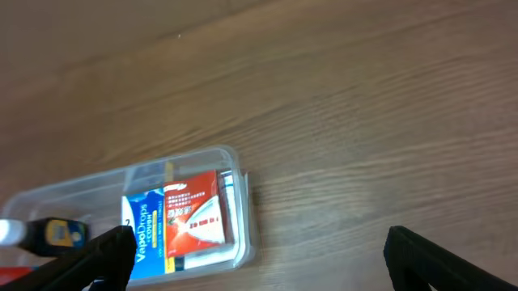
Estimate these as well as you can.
### Lateral offset, tool tip to the red packet at [195, 234]?
I'd say 2.7 in to the left.

### Along the approach direction, how far must the gripper still advance to reach the container at [82, 199]?
9.5 in forward.

### From the wrist camera view, is the container at [82, 199] on the gripper's left side? Return a boolean.
true

### What's the z-distance of the dark bottle at [51, 235] from the camera?
Roughly 14.0 in.

### Give the lateral move that would center the gripper on the dark bottle at [51, 235].
Maybe 11.1 in to the left.

### tcp to the red packet at [195, 234] along the approach axis, how far
Still 6.0 in.

